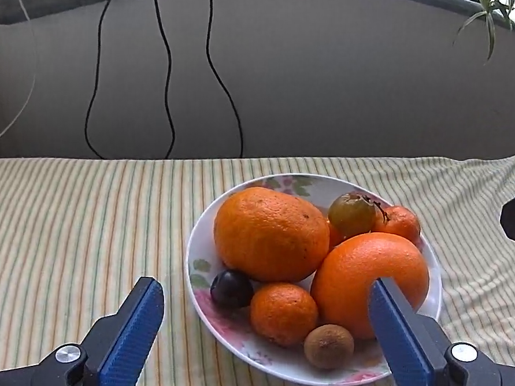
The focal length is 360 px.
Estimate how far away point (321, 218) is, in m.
0.22
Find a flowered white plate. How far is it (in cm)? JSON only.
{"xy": [199, 250], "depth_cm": 23.0}
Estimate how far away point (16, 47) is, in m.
0.37
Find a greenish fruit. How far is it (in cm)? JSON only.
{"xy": [351, 214], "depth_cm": 24.5}
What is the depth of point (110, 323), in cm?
8.3
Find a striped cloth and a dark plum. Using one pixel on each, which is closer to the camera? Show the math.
Striped cloth: at (13, 267), depth ≈ 22.1 cm
Dark plum: at (231, 288), depth ≈ 19.6 cm
Depths: 19.6 < 22.1
Answer: dark plum
